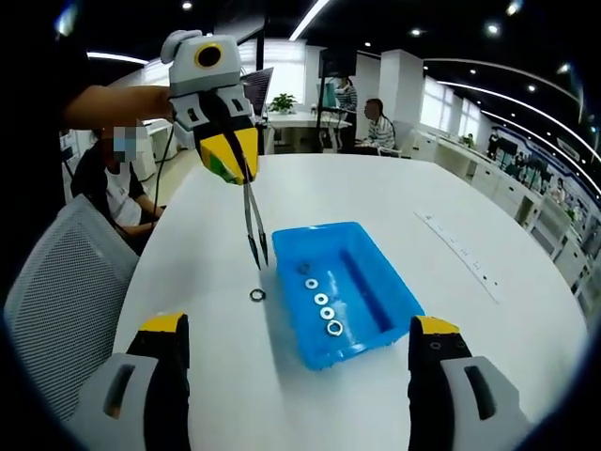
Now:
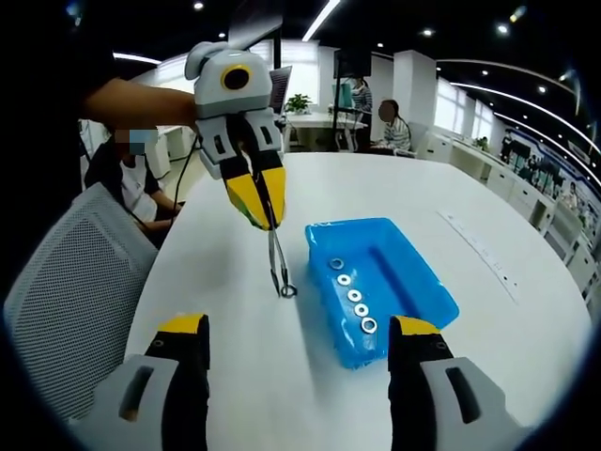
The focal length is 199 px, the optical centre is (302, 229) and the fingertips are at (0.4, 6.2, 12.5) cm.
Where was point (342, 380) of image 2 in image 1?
[307, 380]
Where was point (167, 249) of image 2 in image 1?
[148, 254]
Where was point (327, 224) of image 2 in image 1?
[295, 229]
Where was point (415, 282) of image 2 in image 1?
[383, 285]
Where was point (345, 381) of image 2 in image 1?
[310, 382]
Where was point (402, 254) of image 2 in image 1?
[370, 257]
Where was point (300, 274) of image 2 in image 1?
[269, 279]
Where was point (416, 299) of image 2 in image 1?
[384, 302]
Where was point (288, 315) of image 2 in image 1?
[257, 318]
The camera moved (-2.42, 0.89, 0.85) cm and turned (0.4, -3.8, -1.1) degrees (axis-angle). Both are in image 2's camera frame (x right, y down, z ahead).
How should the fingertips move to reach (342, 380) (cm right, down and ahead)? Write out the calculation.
In image 1: (307, 380)
Lens distortion: too large to triangulate
Depth ≈ 14.1 cm
Right of the camera ≈ 3.7 cm
Down from the camera ≈ 13.7 cm
From the fingertips = (right, down, depth) - fingertips = (3.7, 13.7, 14.1) - (0.4, 6.2, 12.5) = (3.3, 7.5, 1.6) cm
Between the fingers? no
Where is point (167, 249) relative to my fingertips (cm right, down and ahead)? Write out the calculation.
In image 1: (148, 254)
Lens distortion: too large to triangulate
Depth ≈ 27.2 cm
Right of the camera ≈ -22.1 cm
Down from the camera ≈ 3.2 cm
From the fingertips = (right, down, depth) - fingertips = (-22.1, 3.2, 27.2) - (0.4, 6.2, 12.5) = (-22.5, -3.0, 14.7) cm
Between the fingers? no
